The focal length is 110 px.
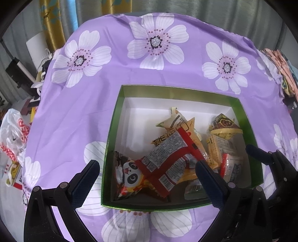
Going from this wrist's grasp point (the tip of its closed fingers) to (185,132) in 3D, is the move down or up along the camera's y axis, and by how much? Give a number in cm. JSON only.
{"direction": "up", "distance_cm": 2.7}

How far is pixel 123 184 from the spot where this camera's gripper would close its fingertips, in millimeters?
54

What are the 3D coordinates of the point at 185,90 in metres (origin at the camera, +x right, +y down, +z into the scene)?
(0.075, -0.071, 0.209)

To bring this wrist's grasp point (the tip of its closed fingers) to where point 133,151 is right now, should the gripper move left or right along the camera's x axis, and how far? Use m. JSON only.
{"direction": "left", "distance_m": 0.026}

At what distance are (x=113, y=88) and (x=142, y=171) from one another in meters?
0.238

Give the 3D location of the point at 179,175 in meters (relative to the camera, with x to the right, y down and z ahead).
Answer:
(0.039, 0.059, 0.129)

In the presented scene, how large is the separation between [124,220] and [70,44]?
582mm

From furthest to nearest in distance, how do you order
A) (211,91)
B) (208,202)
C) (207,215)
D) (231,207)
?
(211,91), (207,215), (208,202), (231,207)

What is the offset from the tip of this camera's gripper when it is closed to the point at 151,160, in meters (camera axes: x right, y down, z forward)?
(0.005, 0.009, 0.018)

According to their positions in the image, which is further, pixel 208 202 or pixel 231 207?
pixel 208 202

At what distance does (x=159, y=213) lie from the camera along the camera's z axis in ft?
0.517

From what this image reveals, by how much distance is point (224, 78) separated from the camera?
0.353 metres

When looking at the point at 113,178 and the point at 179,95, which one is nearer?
the point at 113,178

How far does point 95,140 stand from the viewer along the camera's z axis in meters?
0.211

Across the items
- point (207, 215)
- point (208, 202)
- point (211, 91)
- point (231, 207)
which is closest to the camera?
point (231, 207)

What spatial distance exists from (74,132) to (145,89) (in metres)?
0.179

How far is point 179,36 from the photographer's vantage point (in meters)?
0.297

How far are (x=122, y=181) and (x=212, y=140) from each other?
0.155m

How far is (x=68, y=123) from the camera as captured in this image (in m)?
0.228

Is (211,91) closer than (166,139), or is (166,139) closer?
(166,139)

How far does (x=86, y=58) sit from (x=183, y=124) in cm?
41.8

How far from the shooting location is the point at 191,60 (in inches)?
13.84

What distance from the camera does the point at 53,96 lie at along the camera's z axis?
0.860 feet

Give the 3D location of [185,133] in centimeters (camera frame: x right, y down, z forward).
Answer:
(5.4, 1.0, 15.8)

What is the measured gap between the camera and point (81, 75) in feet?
1.047

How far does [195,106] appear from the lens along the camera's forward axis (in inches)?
9.70

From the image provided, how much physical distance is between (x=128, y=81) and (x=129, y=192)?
283mm
